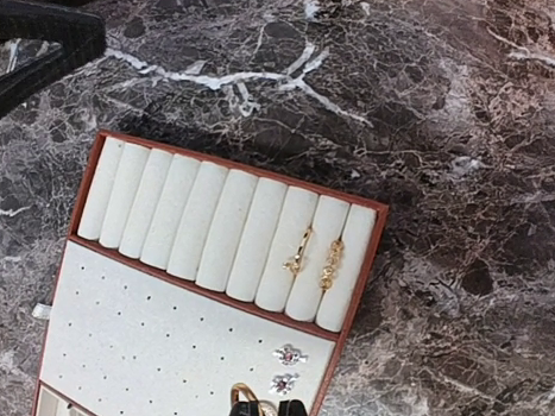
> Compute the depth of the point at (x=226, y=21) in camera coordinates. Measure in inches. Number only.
8.8
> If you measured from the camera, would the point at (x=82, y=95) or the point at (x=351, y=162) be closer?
point at (x=351, y=162)
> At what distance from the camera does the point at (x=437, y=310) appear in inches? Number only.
7.1
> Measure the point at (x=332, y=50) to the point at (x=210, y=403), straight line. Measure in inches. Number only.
7.4
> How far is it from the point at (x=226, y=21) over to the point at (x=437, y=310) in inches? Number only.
7.7
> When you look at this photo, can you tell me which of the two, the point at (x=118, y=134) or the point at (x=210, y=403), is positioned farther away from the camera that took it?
point at (x=118, y=134)
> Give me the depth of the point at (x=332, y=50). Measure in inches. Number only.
8.1
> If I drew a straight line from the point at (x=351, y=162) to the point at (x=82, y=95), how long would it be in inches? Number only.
7.0
